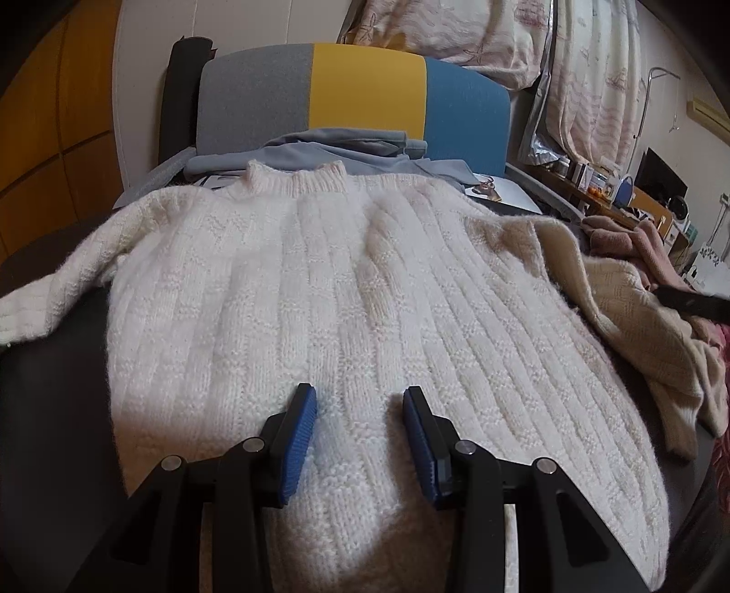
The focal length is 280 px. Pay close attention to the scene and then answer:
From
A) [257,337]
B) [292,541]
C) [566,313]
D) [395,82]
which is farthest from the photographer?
[395,82]

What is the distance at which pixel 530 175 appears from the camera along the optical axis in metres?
1.102

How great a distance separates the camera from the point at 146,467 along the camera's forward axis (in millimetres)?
82

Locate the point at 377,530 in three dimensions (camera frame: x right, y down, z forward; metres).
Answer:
(0.007, 0.075, 0.078)

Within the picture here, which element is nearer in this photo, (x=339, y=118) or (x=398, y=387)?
(x=398, y=387)

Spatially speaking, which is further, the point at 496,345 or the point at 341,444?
the point at 496,345

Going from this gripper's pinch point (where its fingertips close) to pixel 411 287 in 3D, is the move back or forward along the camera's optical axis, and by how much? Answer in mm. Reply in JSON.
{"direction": "forward", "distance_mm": 52}

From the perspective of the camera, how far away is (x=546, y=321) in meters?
0.180

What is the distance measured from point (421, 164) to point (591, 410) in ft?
2.651

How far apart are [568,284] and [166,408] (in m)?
0.312

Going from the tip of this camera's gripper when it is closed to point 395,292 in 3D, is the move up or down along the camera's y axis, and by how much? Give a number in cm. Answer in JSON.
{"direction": "up", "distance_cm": 5.0}

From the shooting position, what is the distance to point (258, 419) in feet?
0.349

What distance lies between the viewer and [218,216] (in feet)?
0.656

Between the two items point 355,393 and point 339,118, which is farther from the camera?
point 339,118

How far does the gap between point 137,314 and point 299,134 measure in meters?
0.789

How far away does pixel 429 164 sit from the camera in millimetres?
743

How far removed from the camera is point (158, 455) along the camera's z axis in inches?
3.41

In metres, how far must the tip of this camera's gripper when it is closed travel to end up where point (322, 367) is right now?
0.020

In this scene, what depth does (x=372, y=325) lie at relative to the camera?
15.4 cm

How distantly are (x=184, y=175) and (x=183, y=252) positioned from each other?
702mm

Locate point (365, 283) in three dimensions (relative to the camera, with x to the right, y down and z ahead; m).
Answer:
(0.004, -0.022, 0.181)

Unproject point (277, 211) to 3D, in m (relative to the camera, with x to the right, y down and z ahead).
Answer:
(-0.077, -0.100, 0.244)

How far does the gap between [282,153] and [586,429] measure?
2.592ft

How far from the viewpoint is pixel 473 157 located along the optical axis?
33.71 inches

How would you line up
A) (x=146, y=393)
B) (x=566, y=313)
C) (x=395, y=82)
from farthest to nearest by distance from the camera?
(x=395, y=82), (x=566, y=313), (x=146, y=393)

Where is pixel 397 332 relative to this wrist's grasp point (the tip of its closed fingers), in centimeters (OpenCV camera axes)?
(2.1, -2.7, 2.2)

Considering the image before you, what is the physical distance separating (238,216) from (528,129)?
4.766 ft
